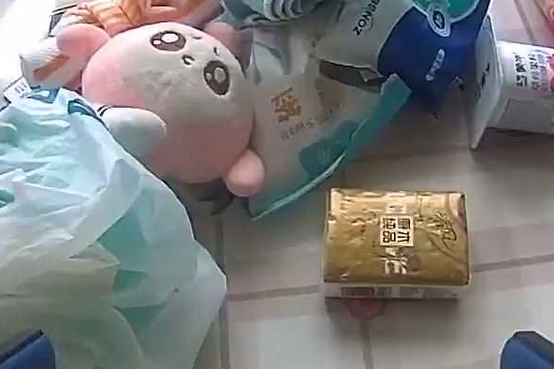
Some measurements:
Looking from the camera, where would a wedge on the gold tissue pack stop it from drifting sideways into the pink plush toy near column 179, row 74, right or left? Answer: Left.
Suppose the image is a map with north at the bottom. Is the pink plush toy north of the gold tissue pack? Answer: No.
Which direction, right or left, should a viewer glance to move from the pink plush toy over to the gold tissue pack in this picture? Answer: Right.
